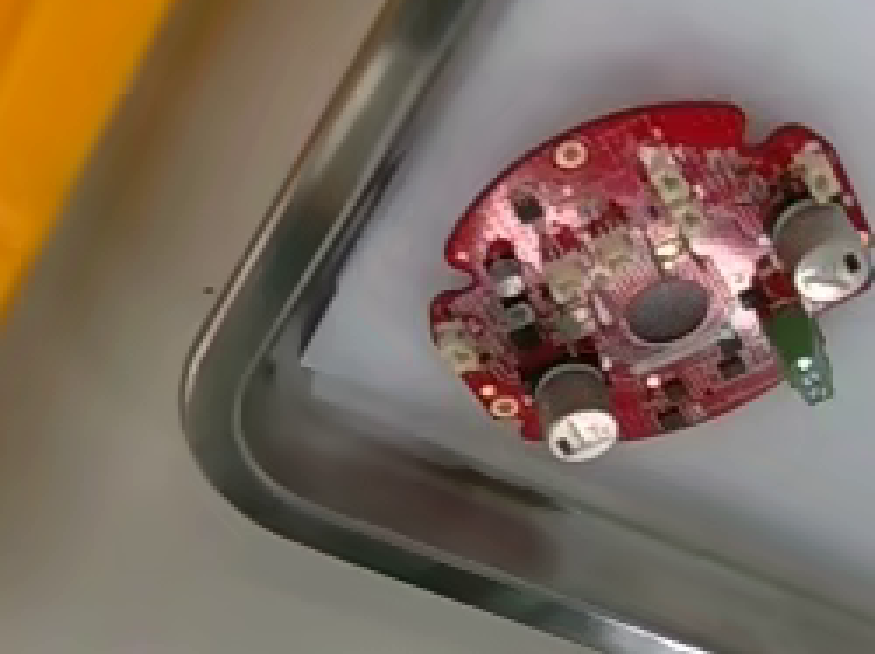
**Could you tell me the width of the board?**
9.3cm

